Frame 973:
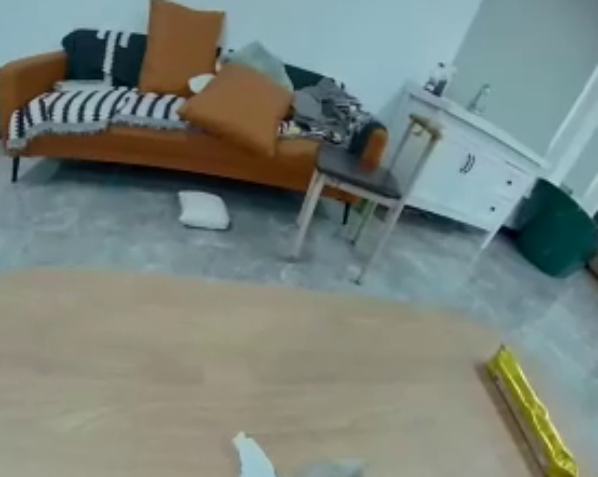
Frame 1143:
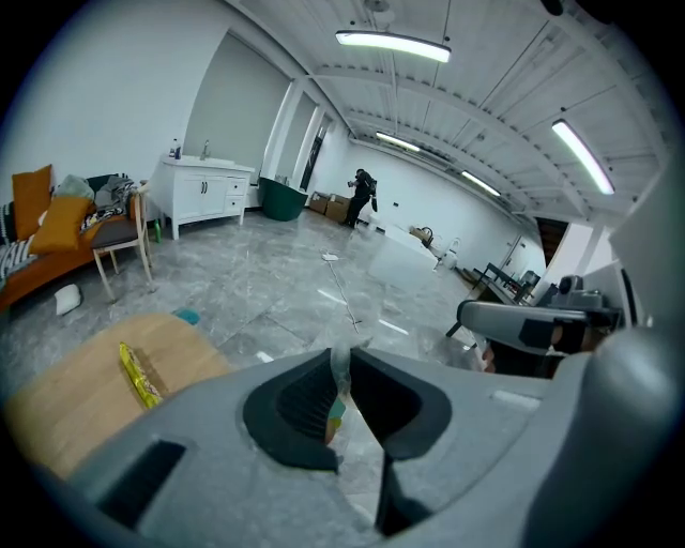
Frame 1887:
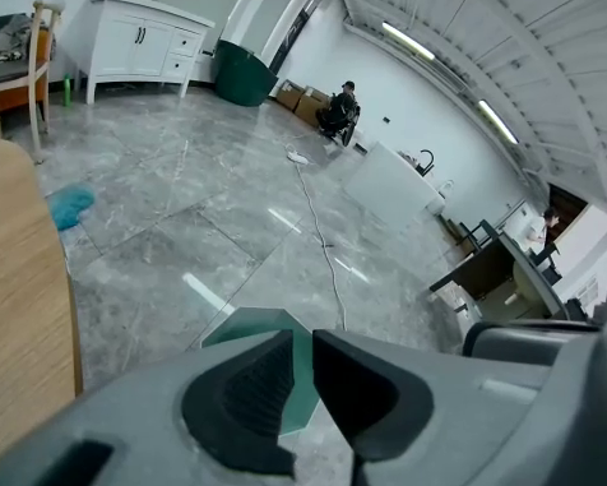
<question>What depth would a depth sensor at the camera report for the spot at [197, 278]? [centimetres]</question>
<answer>That's 59 centimeters.</answer>
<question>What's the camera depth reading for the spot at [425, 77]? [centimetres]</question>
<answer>That's 311 centimeters.</answer>
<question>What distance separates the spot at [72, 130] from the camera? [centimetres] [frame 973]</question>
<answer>121 centimeters.</answer>
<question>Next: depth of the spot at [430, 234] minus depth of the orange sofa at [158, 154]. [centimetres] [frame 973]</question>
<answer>Roughly 83 centimeters.</answer>
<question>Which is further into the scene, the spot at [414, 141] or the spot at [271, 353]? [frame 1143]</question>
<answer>I'd go with the spot at [414, 141].</answer>
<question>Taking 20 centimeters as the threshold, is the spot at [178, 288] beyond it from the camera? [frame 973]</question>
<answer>Yes.</answer>
